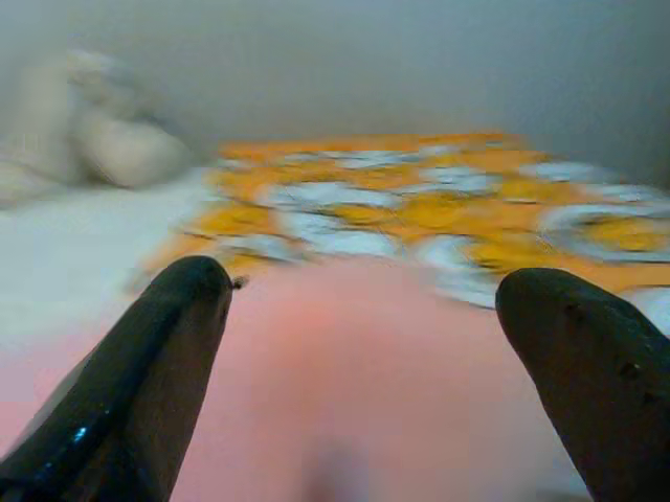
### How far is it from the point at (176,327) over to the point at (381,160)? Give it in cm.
96.1

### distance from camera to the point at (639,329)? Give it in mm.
69

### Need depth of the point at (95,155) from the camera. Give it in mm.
952

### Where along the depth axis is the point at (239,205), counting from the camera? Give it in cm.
78.4

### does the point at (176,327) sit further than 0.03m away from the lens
yes

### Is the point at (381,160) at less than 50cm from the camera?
no

